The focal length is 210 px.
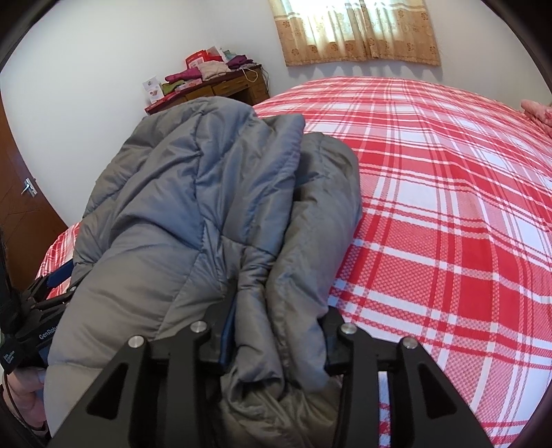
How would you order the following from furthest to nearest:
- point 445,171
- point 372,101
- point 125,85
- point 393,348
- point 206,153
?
point 125,85, point 372,101, point 445,171, point 206,153, point 393,348

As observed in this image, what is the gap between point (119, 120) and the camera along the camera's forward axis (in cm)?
130.6

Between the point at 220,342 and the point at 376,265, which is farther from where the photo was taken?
the point at 376,265

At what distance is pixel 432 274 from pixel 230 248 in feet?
0.418

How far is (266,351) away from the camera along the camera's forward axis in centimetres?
7.5

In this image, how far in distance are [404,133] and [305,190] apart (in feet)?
0.903

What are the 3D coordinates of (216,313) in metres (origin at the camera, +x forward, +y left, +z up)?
(0.087, 0.023, -0.034)

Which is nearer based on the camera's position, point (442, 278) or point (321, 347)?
point (321, 347)

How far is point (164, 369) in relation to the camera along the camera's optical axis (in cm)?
6.4

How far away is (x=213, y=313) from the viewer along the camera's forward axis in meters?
0.087

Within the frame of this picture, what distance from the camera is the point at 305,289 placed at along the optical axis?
0.092 m

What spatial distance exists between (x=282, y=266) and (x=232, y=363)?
4.9 cm

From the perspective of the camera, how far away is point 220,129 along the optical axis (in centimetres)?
14.2

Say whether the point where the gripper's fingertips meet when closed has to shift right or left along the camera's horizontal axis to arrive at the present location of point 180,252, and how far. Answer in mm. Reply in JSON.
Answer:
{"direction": "left", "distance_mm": 52}

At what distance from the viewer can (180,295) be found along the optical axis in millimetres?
105

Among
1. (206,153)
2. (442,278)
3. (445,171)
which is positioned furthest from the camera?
(445,171)

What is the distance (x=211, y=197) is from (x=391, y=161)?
8.23 inches

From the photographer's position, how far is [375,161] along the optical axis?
0.218m

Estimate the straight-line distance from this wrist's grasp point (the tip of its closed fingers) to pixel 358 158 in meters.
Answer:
0.203

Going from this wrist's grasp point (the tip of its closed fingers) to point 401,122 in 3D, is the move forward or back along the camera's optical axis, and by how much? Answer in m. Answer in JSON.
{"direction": "forward", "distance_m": 0.165}

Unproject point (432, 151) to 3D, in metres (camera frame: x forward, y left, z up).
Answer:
(0.208, -0.223, 0.116)

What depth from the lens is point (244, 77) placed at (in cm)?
160.8

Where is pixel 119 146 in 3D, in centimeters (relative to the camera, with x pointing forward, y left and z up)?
(139.4, 129.8, 78.6)

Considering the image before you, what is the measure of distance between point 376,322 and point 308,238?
0.195 feet

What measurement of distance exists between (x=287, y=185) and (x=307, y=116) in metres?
0.372

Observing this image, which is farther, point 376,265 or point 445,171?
point 445,171

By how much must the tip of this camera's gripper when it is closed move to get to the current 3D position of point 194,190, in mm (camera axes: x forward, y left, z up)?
(1, 49, 67)
